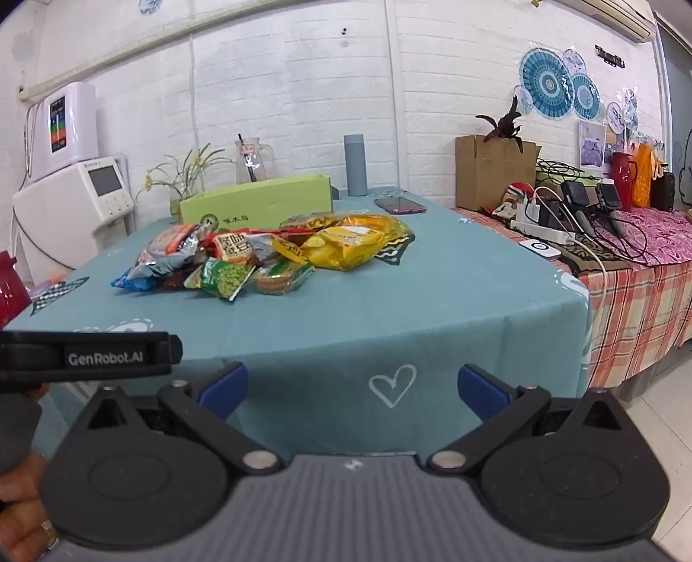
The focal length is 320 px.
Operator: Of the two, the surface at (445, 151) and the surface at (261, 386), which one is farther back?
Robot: the surface at (445, 151)
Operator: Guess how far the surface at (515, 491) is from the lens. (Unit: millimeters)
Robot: 43 mm
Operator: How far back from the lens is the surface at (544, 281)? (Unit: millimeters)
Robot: 322 mm
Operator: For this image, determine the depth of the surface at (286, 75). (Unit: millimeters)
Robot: 878 mm
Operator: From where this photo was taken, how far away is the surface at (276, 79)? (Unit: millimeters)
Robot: 878 mm
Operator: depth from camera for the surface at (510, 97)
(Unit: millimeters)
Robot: 988 mm
